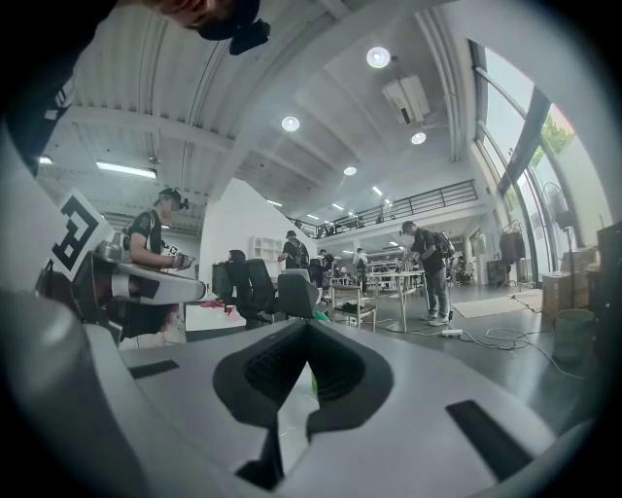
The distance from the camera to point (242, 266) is 1.89 meters.
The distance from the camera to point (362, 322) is 2.08 meters.
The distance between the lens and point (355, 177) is 6.58 meters.
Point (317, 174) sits 7.40 meters from the camera.
